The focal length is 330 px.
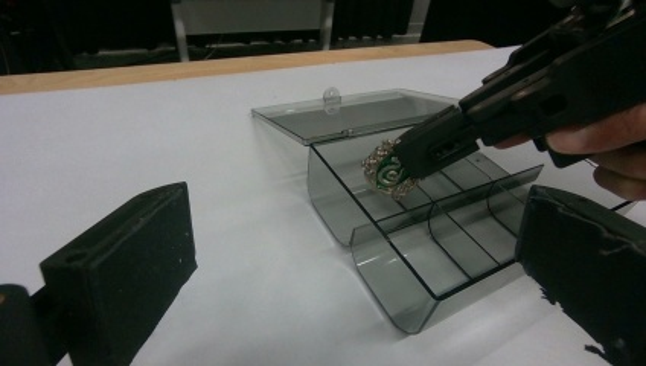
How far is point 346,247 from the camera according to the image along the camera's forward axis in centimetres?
20.8

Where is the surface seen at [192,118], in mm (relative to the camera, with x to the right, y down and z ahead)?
(-120, -60, 303)

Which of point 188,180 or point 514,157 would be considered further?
point 514,157

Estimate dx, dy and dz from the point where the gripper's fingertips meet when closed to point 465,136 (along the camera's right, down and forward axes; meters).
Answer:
(0.062, -0.031, 0.051)

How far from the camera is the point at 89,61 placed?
5.825ft

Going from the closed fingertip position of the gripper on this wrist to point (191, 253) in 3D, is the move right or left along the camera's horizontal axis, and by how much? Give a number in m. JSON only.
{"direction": "left", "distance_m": 0.041}

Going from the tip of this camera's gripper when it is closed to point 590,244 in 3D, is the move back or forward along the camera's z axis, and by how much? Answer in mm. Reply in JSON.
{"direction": "back", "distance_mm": 48}

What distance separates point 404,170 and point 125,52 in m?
2.21

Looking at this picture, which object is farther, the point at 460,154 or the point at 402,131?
the point at 402,131

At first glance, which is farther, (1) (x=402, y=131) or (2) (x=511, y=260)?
(1) (x=402, y=131)

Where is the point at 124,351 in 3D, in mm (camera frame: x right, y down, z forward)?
(-34, 29, 56)

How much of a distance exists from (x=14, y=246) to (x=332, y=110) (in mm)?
260

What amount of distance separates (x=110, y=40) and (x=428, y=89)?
6.745 ft

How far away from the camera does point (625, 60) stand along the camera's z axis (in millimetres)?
122

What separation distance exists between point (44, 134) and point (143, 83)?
140mm

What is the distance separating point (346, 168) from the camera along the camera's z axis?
24.5 centimetres

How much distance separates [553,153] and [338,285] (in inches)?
5.01

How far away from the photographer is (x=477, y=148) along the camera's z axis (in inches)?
6.61

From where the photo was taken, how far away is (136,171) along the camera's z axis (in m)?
0.24

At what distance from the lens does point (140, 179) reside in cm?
23.5

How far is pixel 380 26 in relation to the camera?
2553 mm

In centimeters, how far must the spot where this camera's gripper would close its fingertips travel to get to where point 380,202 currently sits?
13.3

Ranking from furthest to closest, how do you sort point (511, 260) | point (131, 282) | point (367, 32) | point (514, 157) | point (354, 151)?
1. point (367, 32)
2. point (514, 157)
3. point (354, 151)
4. point (511, 260)
5. point (131, 282)

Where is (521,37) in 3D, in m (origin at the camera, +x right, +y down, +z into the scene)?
(0.656, -0.482, 1.082)

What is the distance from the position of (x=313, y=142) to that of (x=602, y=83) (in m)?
0.14

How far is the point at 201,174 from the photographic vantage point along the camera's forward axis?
0.25 m

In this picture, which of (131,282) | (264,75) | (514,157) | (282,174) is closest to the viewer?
(131,282)
